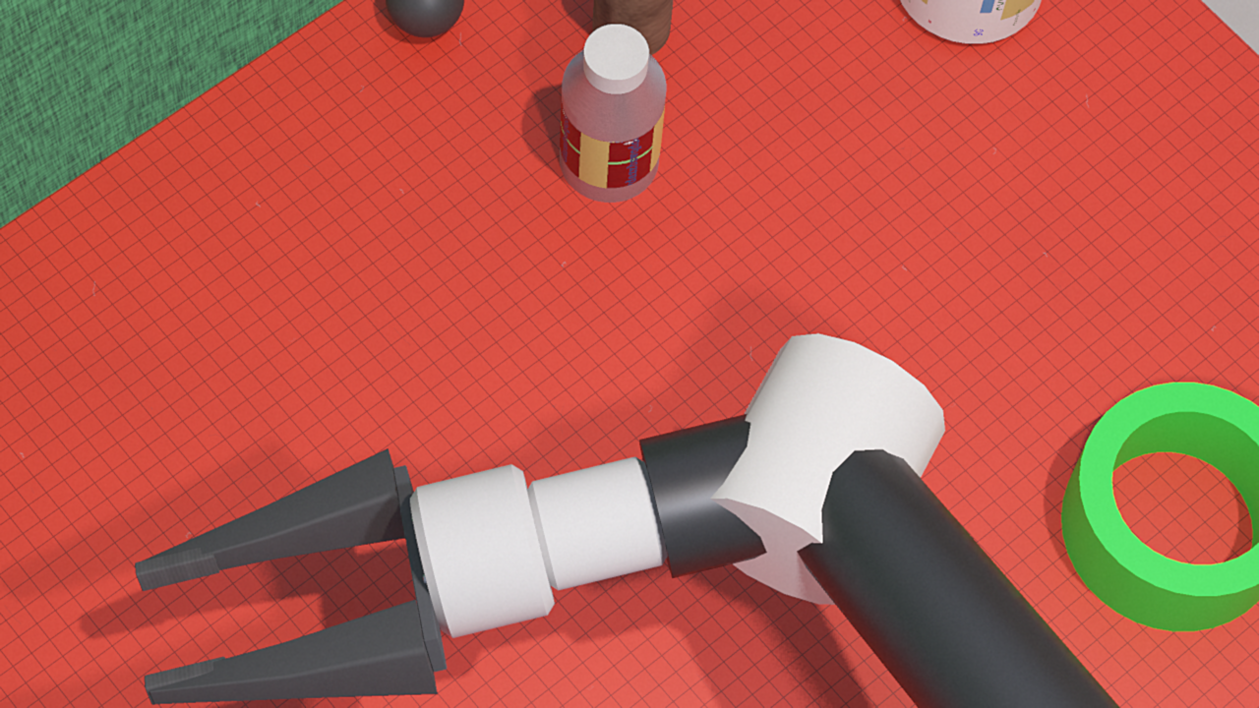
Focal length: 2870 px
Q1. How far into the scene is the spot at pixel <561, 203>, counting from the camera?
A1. 1.4 meters

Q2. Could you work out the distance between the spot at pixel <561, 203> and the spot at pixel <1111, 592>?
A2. 0.3 meters

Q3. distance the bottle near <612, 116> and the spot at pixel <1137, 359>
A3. 0.3 meters

